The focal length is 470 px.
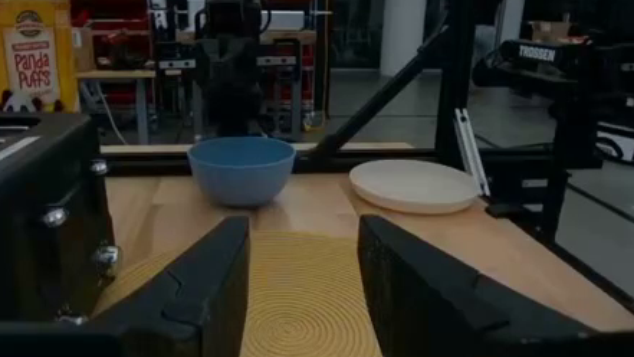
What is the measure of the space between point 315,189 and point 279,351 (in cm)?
37.0

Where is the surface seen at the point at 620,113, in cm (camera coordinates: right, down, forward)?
(49.1, -10.8, 80.2)

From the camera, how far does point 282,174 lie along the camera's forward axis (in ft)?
2.01

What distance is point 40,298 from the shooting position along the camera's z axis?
27.7 centimetres

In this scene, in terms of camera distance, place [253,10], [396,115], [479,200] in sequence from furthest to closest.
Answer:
[396,115] → [479,200] → [253,10]

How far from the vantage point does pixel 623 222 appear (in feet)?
9.40

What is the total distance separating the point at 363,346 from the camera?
14.96 inches

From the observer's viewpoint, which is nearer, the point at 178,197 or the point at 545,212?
the point at 178,197

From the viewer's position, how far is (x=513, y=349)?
0.06 metres

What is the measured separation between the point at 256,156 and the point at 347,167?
0.567ft

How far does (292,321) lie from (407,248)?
1.098 ft

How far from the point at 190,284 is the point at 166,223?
21.03 inches

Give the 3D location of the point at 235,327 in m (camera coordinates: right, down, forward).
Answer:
(-0.015, 0.027, 0.084)

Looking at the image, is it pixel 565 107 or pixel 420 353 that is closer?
pixel 420 353

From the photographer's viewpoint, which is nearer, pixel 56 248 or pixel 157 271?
pixel 56 248

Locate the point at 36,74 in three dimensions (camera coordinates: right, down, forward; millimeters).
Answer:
(-371, -137, 573)

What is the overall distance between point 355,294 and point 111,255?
0.742 feet

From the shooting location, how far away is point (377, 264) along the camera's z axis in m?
0.10

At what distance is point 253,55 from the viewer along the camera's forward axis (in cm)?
57.8

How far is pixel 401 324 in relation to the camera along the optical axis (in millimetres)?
87

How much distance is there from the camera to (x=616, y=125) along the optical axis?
2.715 feet

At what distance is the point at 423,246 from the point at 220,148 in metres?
0.63

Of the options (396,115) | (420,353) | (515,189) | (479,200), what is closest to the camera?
(420,353)
